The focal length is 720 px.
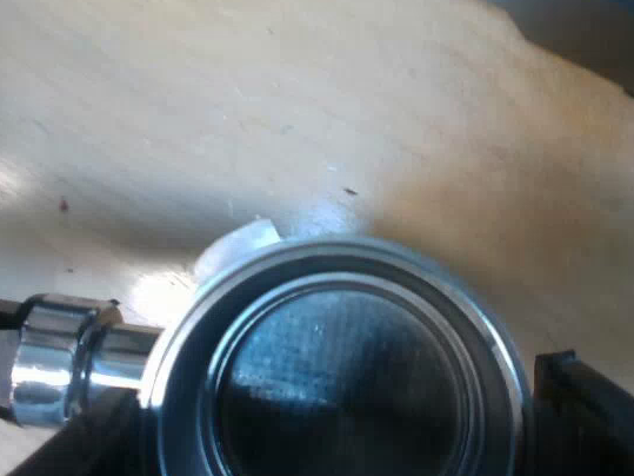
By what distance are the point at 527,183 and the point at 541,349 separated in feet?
0.19

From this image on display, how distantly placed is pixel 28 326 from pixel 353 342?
60 millimetres

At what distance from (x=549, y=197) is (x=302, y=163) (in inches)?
3.32

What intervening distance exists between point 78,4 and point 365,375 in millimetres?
196

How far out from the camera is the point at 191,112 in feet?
0.84

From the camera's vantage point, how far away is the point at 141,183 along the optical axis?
26.0cm

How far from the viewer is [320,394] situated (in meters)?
0.12

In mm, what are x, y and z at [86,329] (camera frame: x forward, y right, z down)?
(135, -43, 17)

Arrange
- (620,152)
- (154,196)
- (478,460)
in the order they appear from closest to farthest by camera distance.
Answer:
(478,460), (620,152), (154,196)

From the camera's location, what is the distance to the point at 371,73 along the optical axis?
24.6 cm

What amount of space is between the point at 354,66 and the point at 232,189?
0.196ft

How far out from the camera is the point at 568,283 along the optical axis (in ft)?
0.79

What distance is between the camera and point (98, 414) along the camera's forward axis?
0.332 feet

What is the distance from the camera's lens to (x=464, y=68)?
0.793 feet

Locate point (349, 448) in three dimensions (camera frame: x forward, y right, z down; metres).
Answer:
(0.119, 0.006, 0.035)

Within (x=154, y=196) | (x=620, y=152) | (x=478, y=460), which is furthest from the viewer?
(x=154, y=196)

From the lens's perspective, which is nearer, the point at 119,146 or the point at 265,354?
the point at 265,354

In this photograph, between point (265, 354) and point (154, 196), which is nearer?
point (265, 354)

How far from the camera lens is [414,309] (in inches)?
4.68

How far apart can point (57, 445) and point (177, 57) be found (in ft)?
0.61

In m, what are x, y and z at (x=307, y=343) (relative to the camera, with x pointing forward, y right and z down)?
(0.121, -0.002, 0.018)

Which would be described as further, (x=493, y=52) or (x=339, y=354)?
(x=493, y=52)

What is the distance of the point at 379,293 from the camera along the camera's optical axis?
0.394ft
